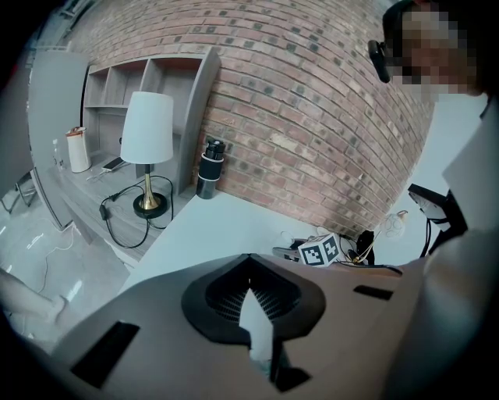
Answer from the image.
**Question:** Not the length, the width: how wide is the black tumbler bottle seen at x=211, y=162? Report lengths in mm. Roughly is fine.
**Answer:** 83 mm.

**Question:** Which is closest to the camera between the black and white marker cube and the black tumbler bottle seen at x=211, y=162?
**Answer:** The black and white marker cube.

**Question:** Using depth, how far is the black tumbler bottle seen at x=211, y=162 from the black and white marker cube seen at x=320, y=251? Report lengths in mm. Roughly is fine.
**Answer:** 442 mm.

